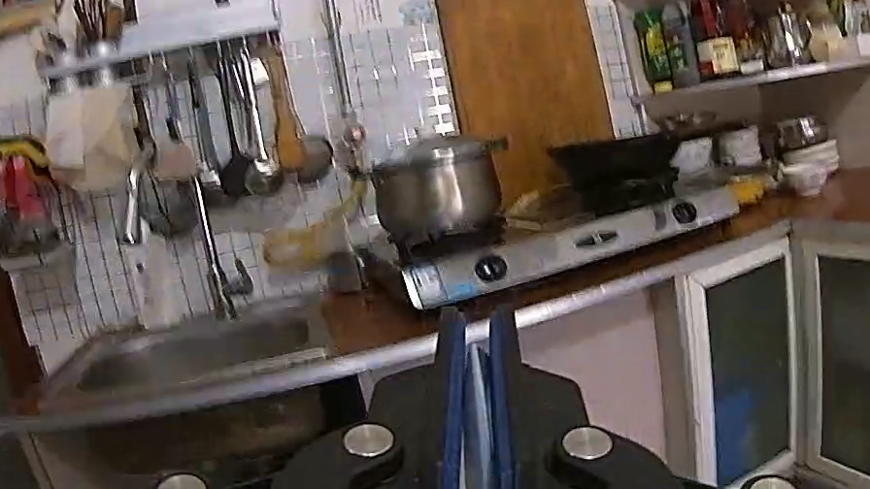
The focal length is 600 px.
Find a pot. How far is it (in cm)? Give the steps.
Location: (437, 187)
Endpoints: (376, 198), (496, 175)
Apparent size = sqrt((496 - 376)**2 + (198 - 175)**2) = 122 px
True size ~ 23.0 cm
Depth = focal length * true size / apparent size = 600 * 23.0 / 122 = 113.1 cm
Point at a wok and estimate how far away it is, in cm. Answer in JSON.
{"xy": [621, 158], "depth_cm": 121.5}
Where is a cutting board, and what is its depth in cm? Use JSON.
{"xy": [524, 66], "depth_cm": 155.3}
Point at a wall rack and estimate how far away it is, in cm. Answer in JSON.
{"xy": [165, 56], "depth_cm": 122.8}
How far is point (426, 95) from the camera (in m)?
1.488
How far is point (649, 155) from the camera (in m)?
1.215
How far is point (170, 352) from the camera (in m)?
0.993
